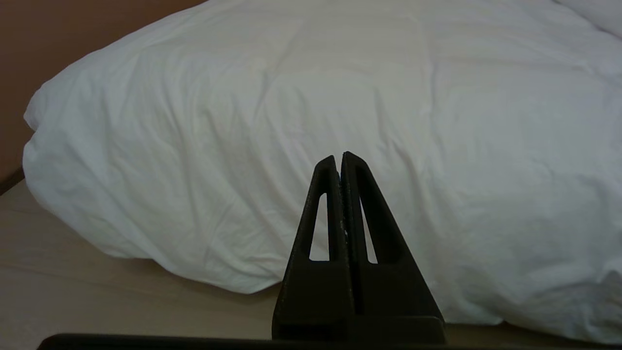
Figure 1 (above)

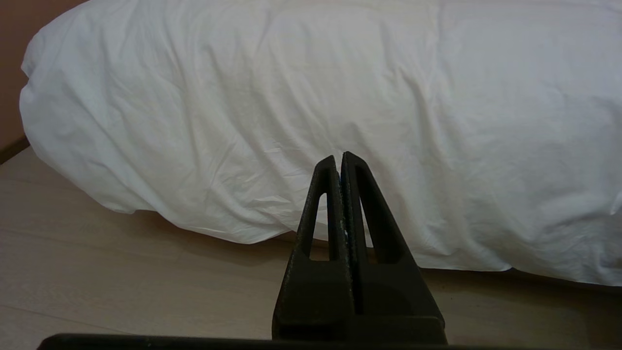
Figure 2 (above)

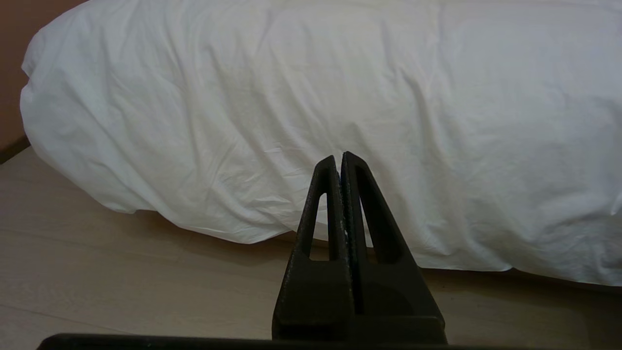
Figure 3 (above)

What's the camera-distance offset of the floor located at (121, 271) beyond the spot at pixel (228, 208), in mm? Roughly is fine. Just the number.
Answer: 236
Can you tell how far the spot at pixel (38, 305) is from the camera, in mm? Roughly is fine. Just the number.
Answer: 768
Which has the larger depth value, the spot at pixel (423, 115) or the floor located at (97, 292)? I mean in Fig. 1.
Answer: floor located at (97, 292)
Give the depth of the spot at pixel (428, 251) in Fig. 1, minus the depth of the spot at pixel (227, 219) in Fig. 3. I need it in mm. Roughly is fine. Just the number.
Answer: -102
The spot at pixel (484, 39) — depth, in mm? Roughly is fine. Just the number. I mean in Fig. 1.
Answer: 729
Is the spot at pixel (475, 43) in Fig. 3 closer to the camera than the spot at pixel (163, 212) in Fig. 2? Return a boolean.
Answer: True
